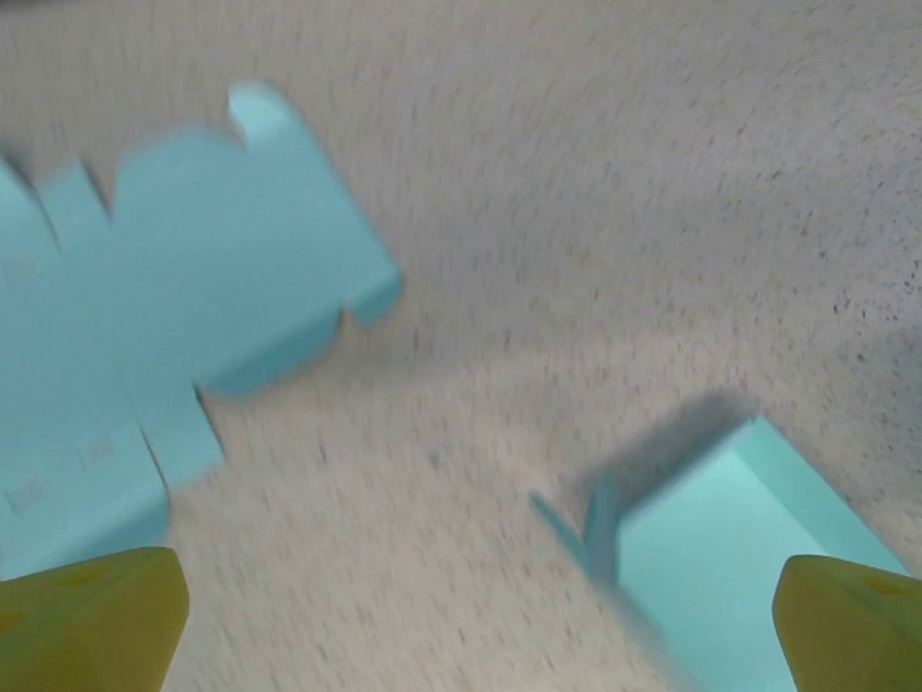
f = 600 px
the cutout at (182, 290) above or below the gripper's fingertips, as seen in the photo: above
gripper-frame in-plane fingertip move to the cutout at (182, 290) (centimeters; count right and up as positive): -18.9, -5.5
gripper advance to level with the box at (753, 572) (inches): 6.3
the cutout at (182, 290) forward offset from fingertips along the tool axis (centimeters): 28.4
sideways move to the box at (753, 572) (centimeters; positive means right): 14.4
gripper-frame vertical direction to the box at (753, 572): down
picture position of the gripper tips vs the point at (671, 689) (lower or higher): higher
